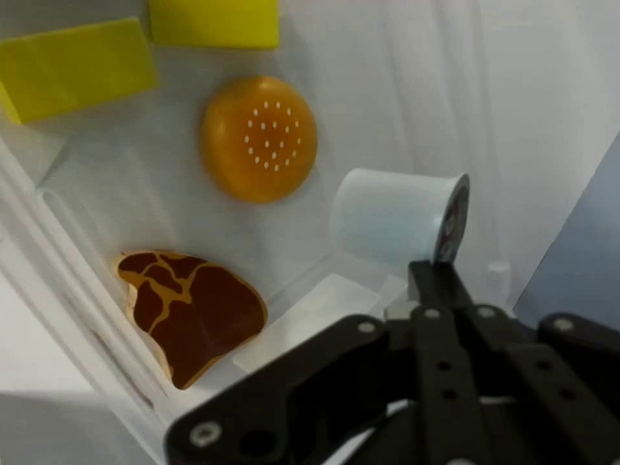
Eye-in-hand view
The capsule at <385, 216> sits 177 millimetres from the camera.
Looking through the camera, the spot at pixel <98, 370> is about 247 millimetres away.
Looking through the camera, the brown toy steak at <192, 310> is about 253 millimetres away.
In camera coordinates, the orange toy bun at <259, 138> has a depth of 255 millimetres.
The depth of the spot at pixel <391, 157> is 352 millimetres.
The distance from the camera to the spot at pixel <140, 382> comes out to 263 millimetres.
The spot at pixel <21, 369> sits 225 millimetres from the camera.
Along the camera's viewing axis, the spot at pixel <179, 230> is 257 millimetres out.
